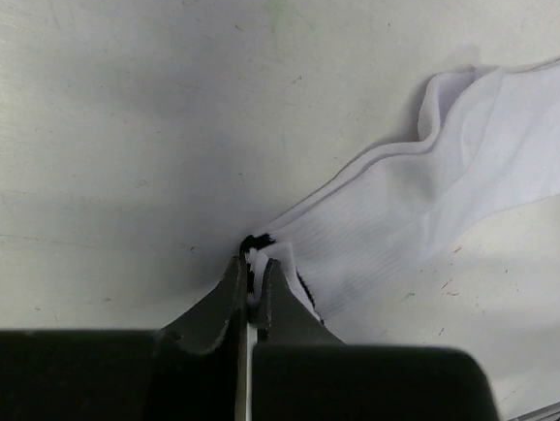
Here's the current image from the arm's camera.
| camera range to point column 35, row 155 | 0.105 meters |
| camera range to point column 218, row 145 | 0.128 meters |
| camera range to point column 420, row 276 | 0.222 meters |
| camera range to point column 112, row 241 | 0.128 meters |
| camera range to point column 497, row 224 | 0.232 meters |
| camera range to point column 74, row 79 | 0.100 meters |
